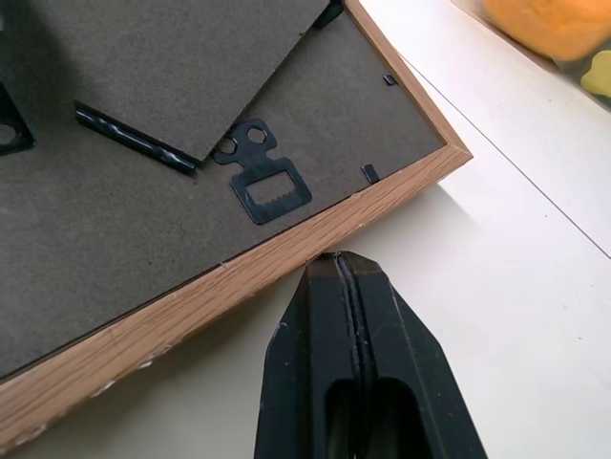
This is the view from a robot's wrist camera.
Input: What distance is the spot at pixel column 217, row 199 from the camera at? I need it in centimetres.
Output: 9.9 centimetres
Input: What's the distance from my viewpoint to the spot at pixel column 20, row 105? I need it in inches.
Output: 3.6 inches
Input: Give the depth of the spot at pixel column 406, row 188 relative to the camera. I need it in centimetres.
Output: 13.4 centimetres
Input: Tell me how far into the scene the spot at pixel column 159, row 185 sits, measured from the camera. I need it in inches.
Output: 3.7 inches
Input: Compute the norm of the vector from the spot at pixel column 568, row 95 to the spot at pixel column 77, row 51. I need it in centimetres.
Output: 34.5 centimetres
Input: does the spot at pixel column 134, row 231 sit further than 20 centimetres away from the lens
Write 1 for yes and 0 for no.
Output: 0
